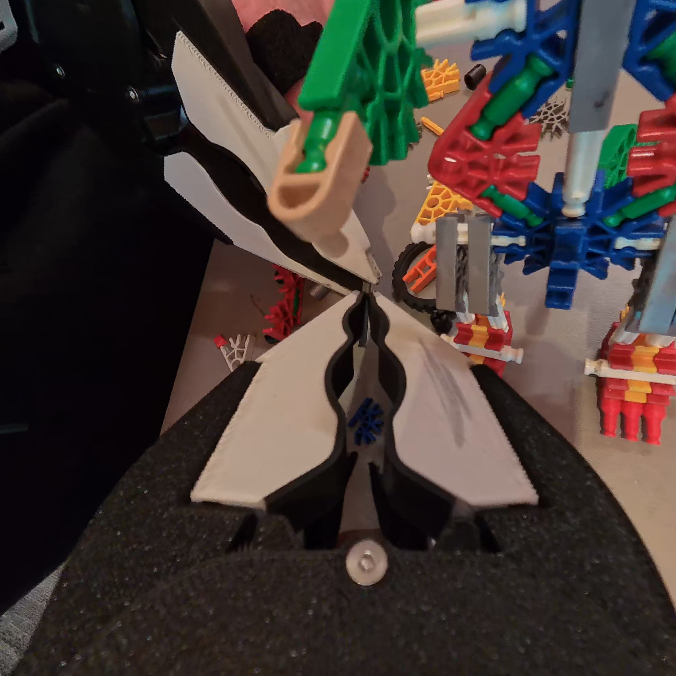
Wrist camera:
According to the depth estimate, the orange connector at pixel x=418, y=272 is one hundred seventy-four millimetres from the camera.
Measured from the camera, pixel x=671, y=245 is seventy-three millimetres away.
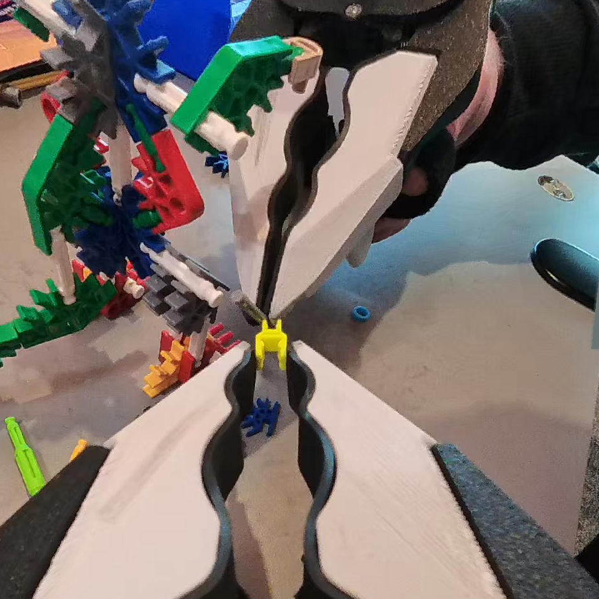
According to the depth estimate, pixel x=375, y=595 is sixty-two millimetres from the camera.
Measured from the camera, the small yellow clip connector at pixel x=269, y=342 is one hundred forty-seven millimetres away.
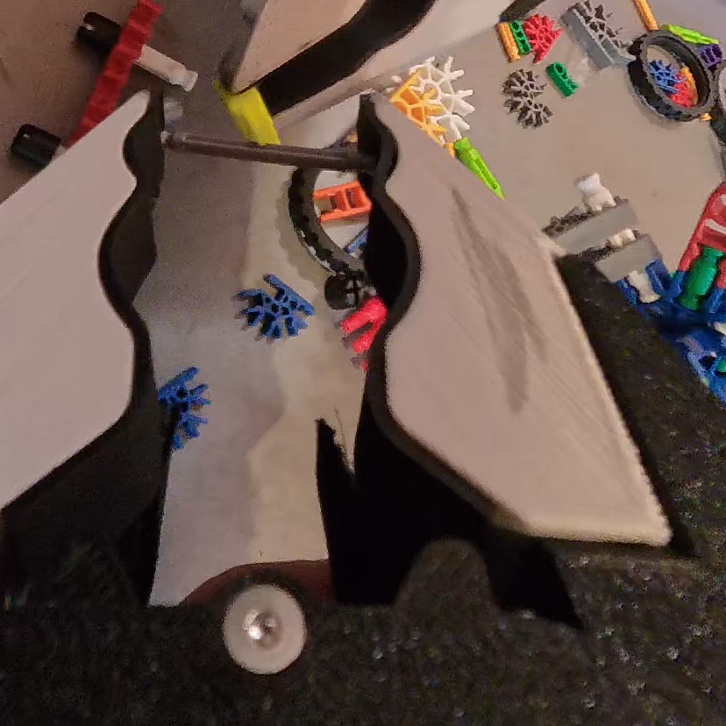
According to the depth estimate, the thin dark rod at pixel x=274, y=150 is one hundred twenty-eight millimetres from the camera.
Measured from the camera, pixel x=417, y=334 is eighty-five millimetres away.
